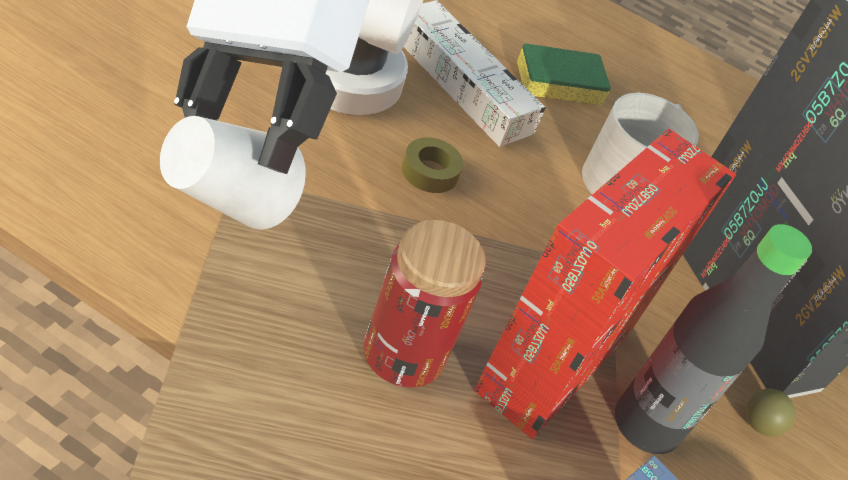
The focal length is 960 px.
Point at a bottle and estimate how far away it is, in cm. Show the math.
Pixel: (708, 346)
Opposite edges: (683, 310), (747, 364)
Span in pixels = √((747 − 683)² + (364 − 310)²) = 84 px
Actual span ≈ 5.8 cm
Distance = focal length × actual span / span in pixels = 960 × 5.8 / 84 = 66.3 cm
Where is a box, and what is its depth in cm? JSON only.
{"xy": [600, 278], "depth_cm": 63.0}
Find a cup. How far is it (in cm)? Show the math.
Pixel: (230, 171)
Opposite edges: (167, 134), (298, 199)
Span in pixels = √((298 − 167)² + (199 − 134)²) = 146 px
Actual span ≈ 10.1 cm
Distance = focal length × actual span / span in pixels = 960 × 10.1 / 146 = 66.4 cm
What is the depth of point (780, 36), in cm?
291.2
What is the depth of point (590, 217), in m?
0.642
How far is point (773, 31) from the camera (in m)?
2.922
